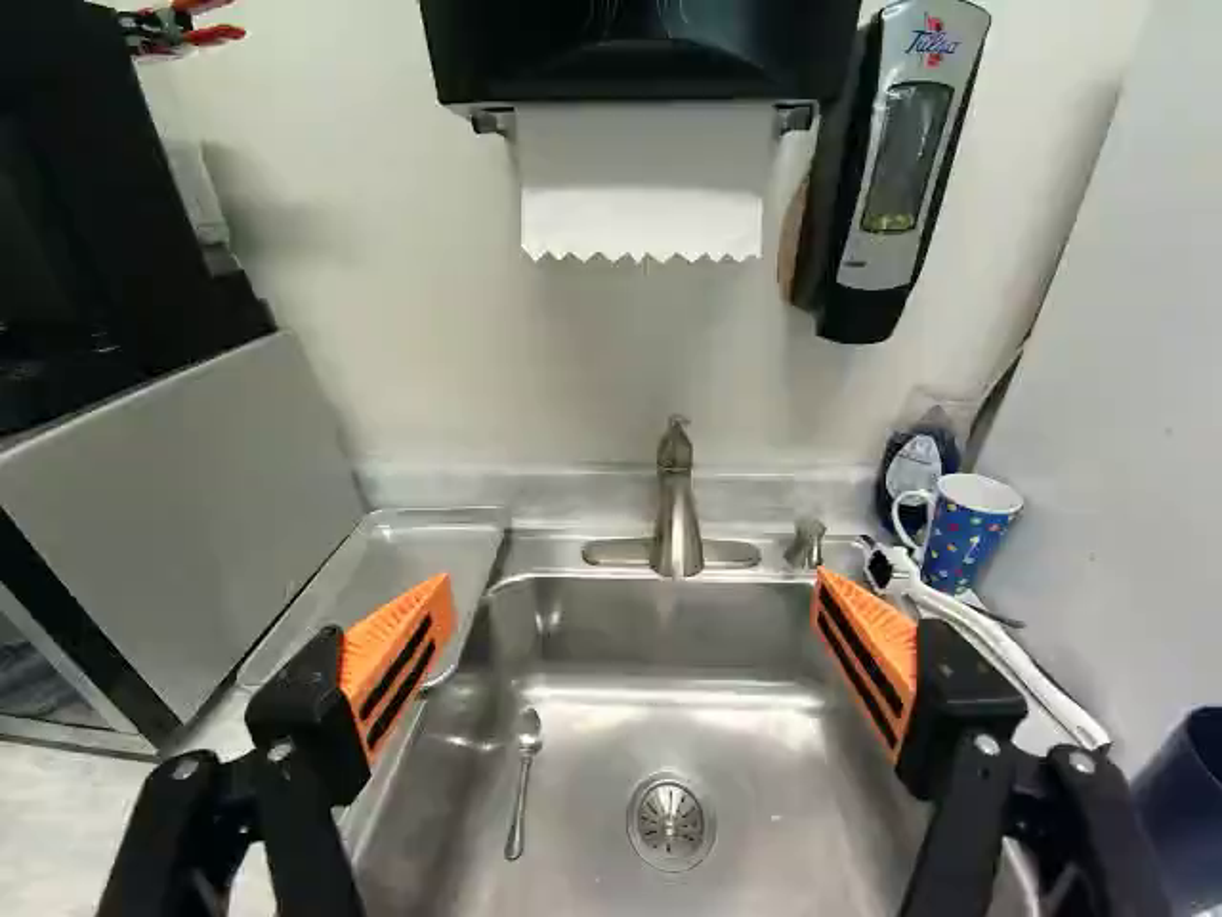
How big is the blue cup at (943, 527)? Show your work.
Real size ~ 13.6 cm
Endpoints: (920, 566), (976, 474)
Size in the image = sqrt((976 - 920)**2 + (566 - 474)**2) = 108 px
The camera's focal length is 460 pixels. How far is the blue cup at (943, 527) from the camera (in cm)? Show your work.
Depth = focal length * real size / size in the image = 460 * 13.6 / 108 = 57.9 cm
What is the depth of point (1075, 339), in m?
0.473
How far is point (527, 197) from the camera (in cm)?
36.7
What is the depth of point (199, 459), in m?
0.442
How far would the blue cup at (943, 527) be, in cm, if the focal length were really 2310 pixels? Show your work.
Depth = focal length * real size / size in the image = 2310 * 13.6 / 108 = 290.9 cm
